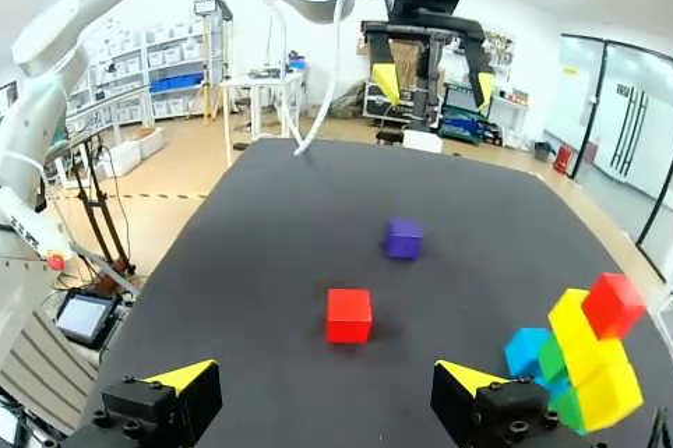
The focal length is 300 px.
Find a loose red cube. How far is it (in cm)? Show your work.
Location: (348, 314)
Edge pixels: (349, 288), (349, 344)
Apparent size = 344 - 288 = 56 px
Actual size ≈ 4.2 cm
Depth = focal length · actual size / apparent size = 300 · 4.2 / 56 = 22.5 cm
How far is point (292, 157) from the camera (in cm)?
49.4
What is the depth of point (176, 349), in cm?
19.8
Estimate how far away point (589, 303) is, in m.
0.132
